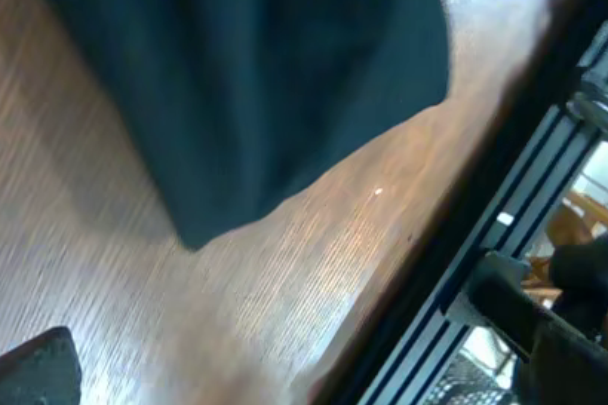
For the fingers to point right at the black garment at (255, 21), the wrist-cam view says move up.
The side offset from the fingertips to the black garment at (255, 21) works out to 16 mm left.
Only counting the approach direction, the black garment at (255, 21) is forward of the fingertip plane by 89 mm.
